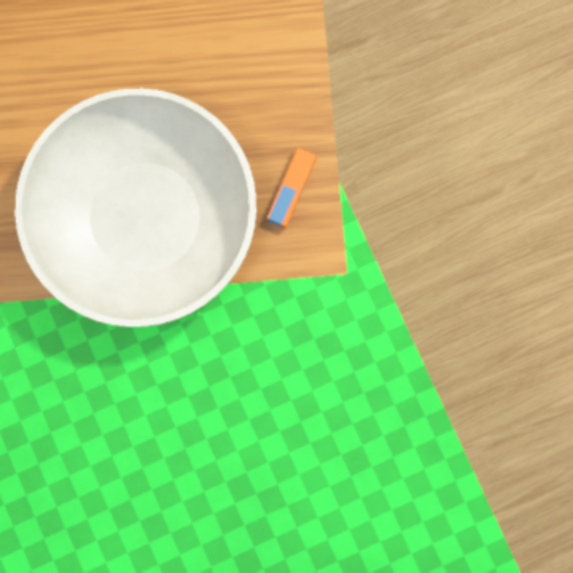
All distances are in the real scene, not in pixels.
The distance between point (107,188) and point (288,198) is 144 millimetres.
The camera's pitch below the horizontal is 85°.
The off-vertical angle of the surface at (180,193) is 90°.
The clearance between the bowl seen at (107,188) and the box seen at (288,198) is 21 millimetres.
